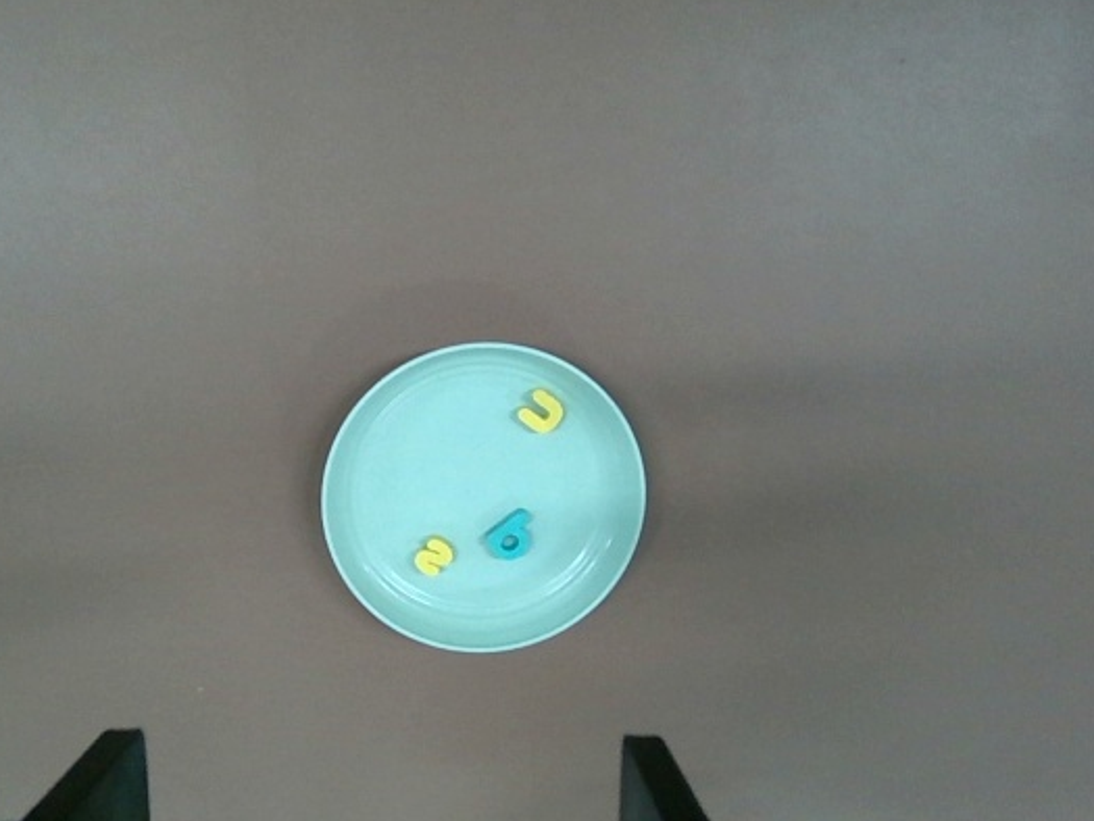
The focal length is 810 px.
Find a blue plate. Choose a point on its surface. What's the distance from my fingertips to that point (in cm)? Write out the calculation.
Where the fingertips would meet: pixel (391, 753), depth ≈ 16.4 cm
Blue plate: pixel (484, 496), depth ≈ 51.3 cm
Ahead = object depth − fingertip depth = 51.3 − 16.4 = 34.9 cm
Right of the fingertips ≈ 3.6 cm
Down from the fingertips ≈ -3.6 cm
Distance = √(ahead² + right² + down²) = √(34.9² + 3.6² + (-3.6)²) = 35.3 cm
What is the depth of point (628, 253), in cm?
47.9
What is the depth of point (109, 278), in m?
0.47
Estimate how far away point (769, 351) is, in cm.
49.7
